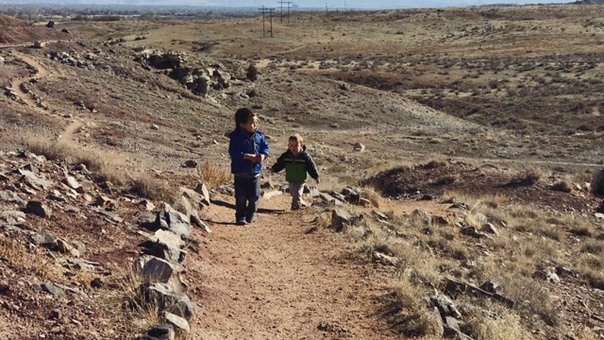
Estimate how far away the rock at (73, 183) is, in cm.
884.4
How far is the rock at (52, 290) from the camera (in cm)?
505.1
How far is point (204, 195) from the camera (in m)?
11.086
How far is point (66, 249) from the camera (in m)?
6.152
